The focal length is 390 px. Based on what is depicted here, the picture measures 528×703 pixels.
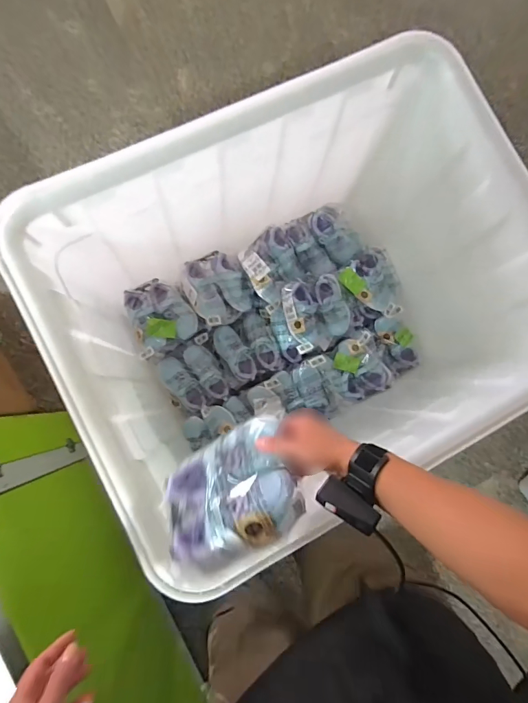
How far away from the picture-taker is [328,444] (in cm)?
47.0

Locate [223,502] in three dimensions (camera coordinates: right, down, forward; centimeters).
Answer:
(-5.2, 19.5, 49.8)

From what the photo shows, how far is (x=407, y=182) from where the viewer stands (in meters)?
1.015

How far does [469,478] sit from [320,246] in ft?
3.227

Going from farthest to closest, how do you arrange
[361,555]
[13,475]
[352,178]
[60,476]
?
1. [352,178]
2. [60,476]
3. [13,475]
4. [361,555]

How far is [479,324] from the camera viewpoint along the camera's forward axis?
0.948m

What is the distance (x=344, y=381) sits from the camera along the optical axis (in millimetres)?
1181

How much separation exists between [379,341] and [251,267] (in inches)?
18.42

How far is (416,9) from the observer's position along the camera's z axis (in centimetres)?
148.7

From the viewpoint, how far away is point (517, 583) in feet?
1.088

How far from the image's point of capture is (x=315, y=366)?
3.764 ft

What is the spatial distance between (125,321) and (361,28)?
57.48 inches

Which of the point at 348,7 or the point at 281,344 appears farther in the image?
the point at 348,7

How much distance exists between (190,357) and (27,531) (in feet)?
1.875

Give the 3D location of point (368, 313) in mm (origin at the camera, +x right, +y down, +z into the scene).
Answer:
(336, -123, 1241)

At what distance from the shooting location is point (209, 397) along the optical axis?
1.155 m

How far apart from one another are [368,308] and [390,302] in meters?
0.086

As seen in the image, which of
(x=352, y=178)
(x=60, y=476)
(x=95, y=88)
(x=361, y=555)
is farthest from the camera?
(x=95, y=88)

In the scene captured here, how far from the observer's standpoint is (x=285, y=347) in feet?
3.946

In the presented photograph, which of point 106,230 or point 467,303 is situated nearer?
point 106,230

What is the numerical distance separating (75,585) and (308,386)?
0.746 meters

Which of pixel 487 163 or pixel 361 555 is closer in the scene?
pixel 361 555

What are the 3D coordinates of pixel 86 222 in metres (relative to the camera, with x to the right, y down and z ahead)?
(-0.345, -0.251, 0.751)
